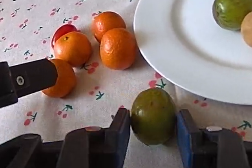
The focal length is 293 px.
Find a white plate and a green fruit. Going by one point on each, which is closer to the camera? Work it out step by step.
White plate: at (183, 54), depth ≈ 20.0 cm
Green fruit: at (153, 115), depth ≈ 13.4 cm
Comparison: 13.4 < 20.0
Closer: green fruit
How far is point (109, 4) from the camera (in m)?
0.300
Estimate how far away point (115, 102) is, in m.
0.203
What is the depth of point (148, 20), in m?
0.235
